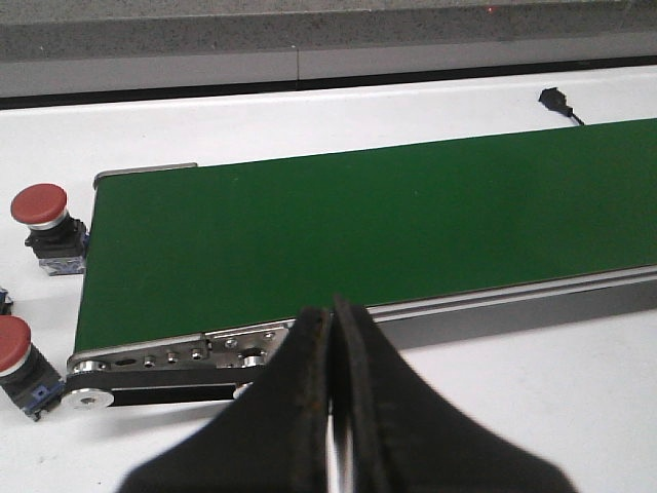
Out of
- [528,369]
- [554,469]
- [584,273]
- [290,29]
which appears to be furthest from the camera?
[290,29]

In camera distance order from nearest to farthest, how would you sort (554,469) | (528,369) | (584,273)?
(554,469), (584,273), (528,369)

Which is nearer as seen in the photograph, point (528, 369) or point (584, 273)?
point (584, 273)

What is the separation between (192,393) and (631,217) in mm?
342

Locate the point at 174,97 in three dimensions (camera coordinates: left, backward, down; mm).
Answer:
(175, -569, -142)

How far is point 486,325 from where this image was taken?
38.4 cm

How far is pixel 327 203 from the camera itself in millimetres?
385

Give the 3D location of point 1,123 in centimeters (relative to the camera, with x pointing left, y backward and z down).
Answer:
(34.0, -52.6, -10.4)

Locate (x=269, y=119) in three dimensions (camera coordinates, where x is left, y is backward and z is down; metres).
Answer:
(0.065, -0.548, -0.113)

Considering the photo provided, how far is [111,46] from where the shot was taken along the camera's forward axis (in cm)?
50.9

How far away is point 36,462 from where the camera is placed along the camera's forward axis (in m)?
0.324

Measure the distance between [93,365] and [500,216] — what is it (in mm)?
294

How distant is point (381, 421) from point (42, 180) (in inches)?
19.69

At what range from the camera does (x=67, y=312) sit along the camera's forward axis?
1.290ft

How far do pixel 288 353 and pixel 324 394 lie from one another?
1.0 centimetres

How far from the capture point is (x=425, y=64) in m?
0.590

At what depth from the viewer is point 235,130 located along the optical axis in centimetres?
53.4

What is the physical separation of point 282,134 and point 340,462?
0.451 meters

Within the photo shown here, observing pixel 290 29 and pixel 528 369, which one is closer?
pixel 528 369

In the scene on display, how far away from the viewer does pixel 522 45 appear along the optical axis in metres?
0.591

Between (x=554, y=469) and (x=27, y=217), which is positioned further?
(x=27, y=217)

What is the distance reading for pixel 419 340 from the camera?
378mm

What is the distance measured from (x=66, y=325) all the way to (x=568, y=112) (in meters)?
0.540
